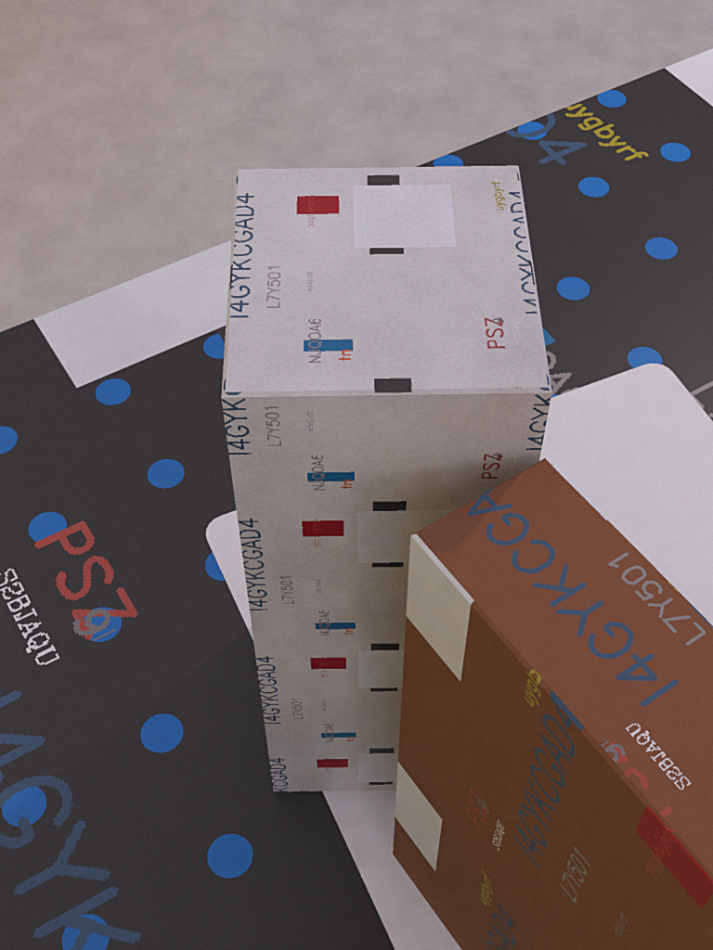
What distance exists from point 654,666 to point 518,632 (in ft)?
0.09

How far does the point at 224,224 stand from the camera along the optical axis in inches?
66.59

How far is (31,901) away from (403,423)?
0.22 meters

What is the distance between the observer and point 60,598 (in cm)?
46.1

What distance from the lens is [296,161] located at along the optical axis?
5.810ft

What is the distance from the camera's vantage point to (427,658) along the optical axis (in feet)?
0.94

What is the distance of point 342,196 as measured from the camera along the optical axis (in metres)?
0.29

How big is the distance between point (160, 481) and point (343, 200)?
0.733 feet

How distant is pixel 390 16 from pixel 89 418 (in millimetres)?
1639

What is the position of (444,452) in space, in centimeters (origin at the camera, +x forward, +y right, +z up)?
(27.4, 1.9, 0.5)

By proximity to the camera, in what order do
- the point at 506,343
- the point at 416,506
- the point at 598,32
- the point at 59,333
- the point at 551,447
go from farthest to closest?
the point at 598,32, the point at 59,333, the point at 551,447, the point at 416,506, the point at 506,343

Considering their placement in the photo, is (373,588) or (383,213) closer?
(383,213)

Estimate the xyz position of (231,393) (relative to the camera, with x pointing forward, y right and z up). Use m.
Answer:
(0.258, -0.025, 0.017)

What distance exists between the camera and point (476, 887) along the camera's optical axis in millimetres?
339

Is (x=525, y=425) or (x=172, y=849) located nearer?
(x=525, y=425)

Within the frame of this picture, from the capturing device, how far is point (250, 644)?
45.0cm

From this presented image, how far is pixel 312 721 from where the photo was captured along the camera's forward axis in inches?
14.75
